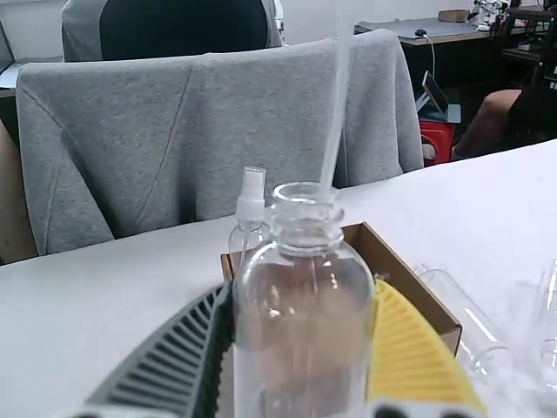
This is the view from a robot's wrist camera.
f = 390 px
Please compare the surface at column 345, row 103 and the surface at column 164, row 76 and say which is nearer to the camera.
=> The surface at column 164, row 76.
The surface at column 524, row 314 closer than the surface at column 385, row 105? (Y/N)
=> Y.
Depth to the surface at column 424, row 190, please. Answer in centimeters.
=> 53.3 centimetres.
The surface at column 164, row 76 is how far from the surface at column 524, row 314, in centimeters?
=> 43.9 centimetres.
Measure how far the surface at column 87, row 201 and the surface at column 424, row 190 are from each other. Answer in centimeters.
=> 44.1 centimetres.
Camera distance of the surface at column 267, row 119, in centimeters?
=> 51.3 centimetres.
